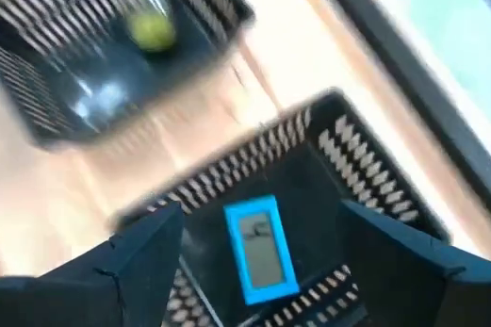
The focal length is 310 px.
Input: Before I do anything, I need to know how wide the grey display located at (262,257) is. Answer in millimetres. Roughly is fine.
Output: About 21 millimetres across.
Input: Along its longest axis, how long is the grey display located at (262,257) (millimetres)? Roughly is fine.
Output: Approximately 45 millimetres.
